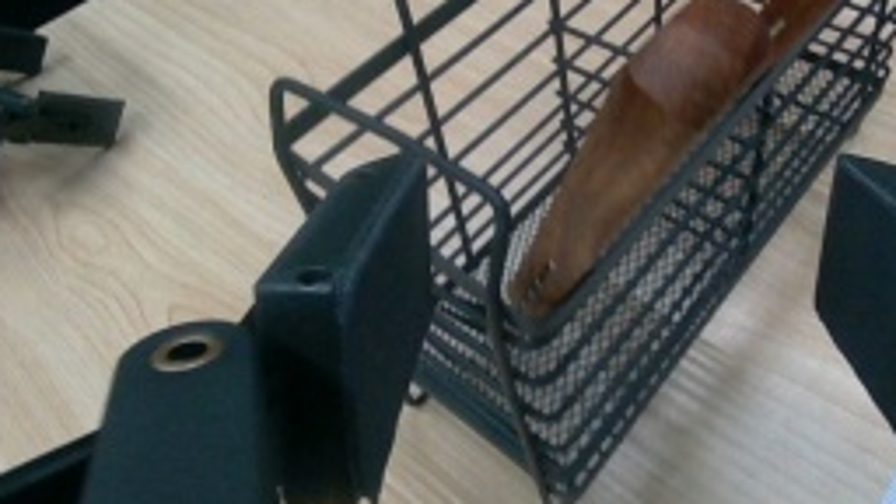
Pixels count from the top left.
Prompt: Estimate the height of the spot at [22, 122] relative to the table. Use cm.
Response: 4.3

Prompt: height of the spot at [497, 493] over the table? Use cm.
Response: 0.0

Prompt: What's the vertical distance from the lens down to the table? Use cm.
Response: 24.5

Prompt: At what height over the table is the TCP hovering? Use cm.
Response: 15.6

